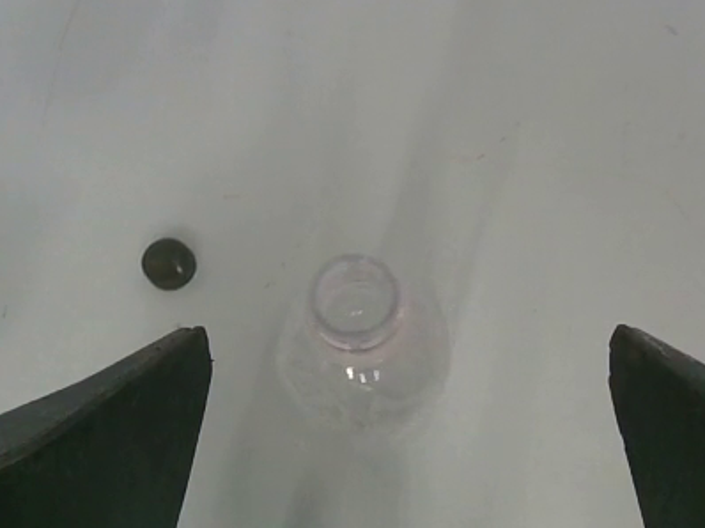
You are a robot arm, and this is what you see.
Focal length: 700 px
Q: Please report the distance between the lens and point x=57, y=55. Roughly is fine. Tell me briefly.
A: I'd estimate 492 millimetres.
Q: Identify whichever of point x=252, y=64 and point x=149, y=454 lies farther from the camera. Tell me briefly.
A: Point x=252, y=64, I'd say.
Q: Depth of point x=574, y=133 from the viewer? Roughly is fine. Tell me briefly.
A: Roughly 443 millimetres from the viewpoint.
